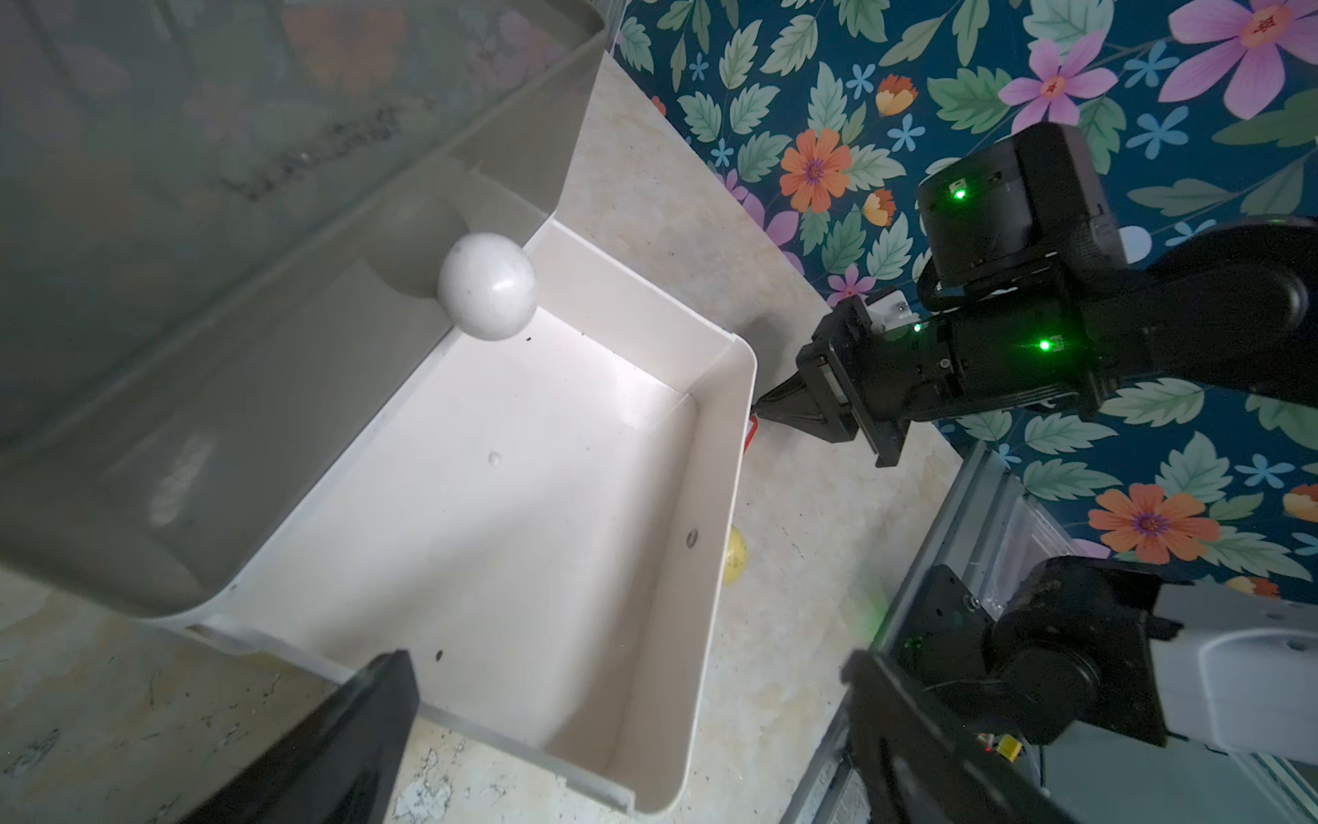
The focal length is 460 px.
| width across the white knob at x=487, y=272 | 2.7 cm |
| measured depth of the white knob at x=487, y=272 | 12.6 cm |
